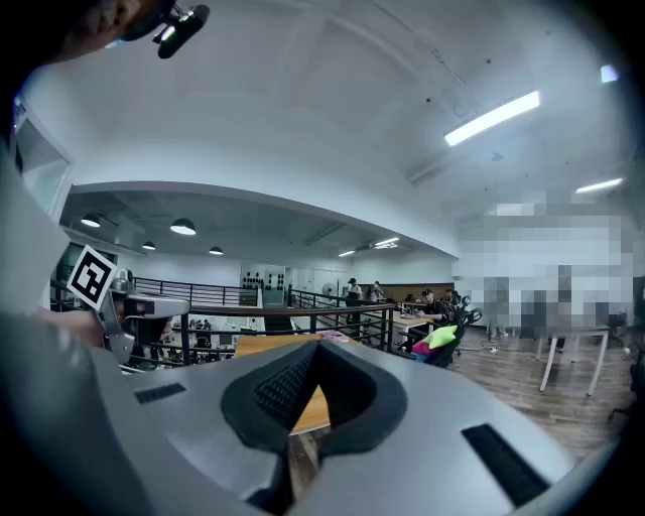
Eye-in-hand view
Depth comparison between the surface at x=449, y=176 and the surface at x=262, y=162: which is farther?
a. the surface at x=449, y=176
b. the surface at x=262, y=162
a
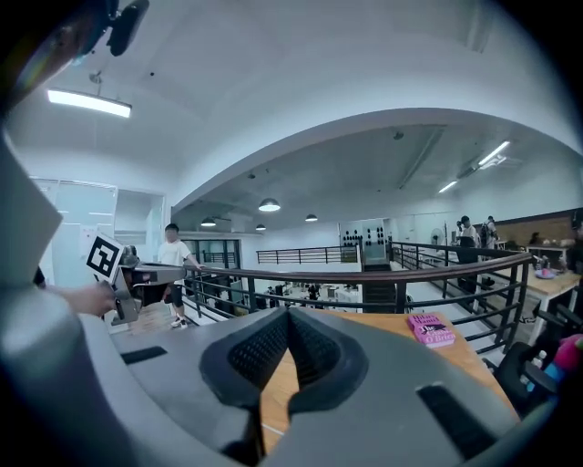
Depth comparison between the surface at x=310, y=137 and the surface at x=276, y=204: which is farther?
a. the surface at x=276, y=204
b. the surface at x=310, y=137
a
